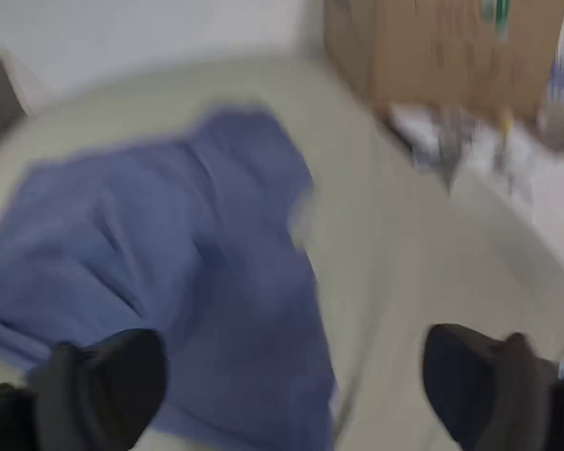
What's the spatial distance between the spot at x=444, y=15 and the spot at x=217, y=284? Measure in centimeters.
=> Approx. 60.7 centimeters
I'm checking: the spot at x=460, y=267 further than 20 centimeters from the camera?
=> Yes
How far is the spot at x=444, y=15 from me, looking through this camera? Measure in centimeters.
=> Approx. 35.4 centimeters
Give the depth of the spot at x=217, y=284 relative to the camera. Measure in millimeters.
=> Approx. 281 millimeters
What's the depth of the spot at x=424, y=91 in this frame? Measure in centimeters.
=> Approx. 48.2 centimeters
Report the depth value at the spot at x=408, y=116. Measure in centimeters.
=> Approx. 51.8 centimeters
